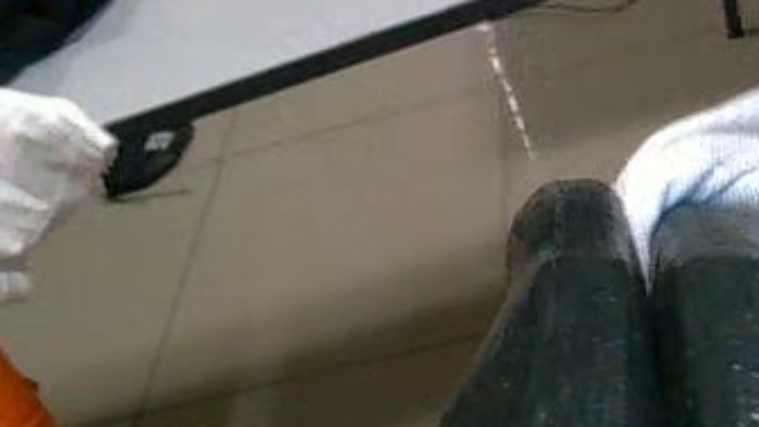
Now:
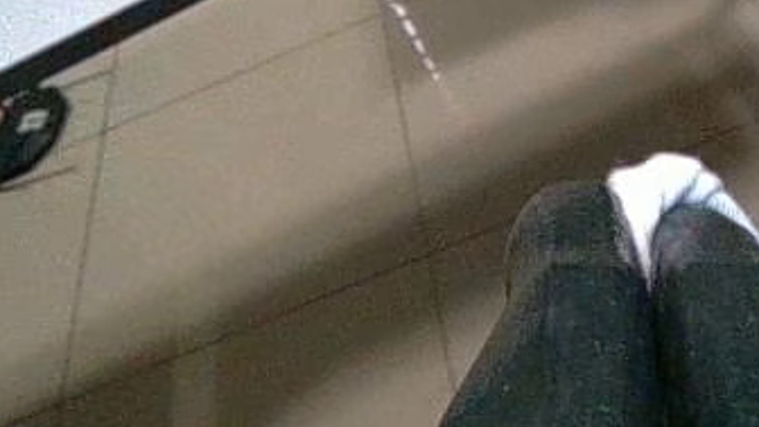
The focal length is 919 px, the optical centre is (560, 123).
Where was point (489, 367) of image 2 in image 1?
on the gripper
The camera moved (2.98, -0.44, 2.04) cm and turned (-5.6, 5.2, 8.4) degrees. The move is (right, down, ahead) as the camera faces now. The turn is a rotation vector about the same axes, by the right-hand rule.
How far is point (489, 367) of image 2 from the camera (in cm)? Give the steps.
In image 1: it moves with the camera, so can't triangulate
Depth by eye ≈ 7.1 cm
